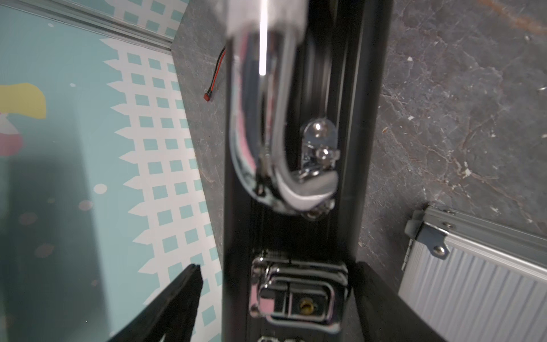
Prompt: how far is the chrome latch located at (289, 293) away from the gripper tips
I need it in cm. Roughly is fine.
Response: About 2 cm.

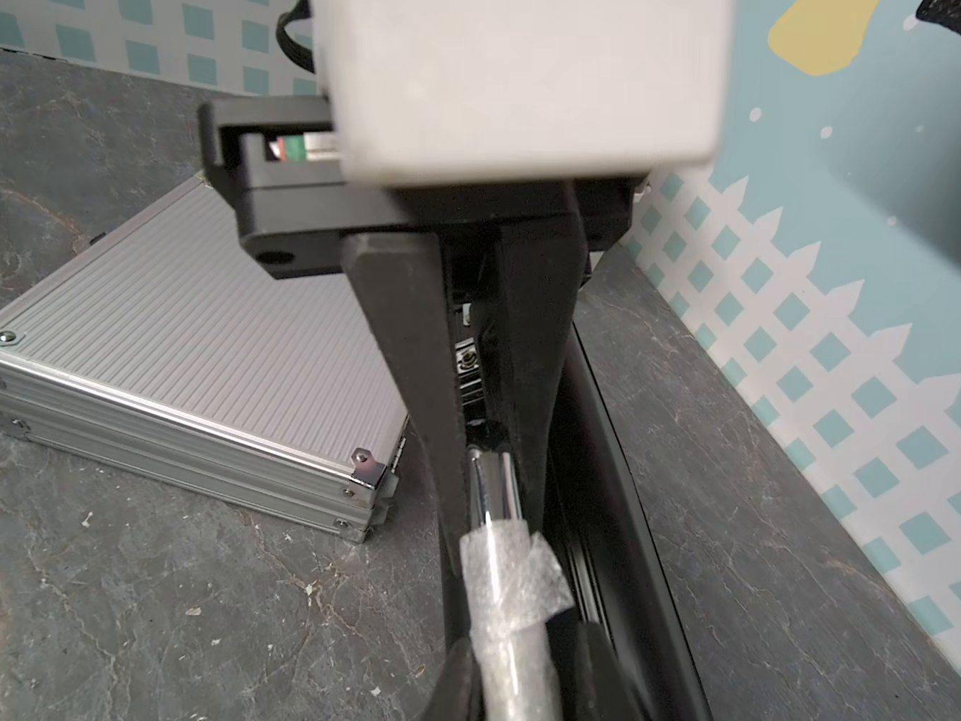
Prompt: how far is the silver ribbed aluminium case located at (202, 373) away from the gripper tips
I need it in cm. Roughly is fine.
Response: About 25 cm.

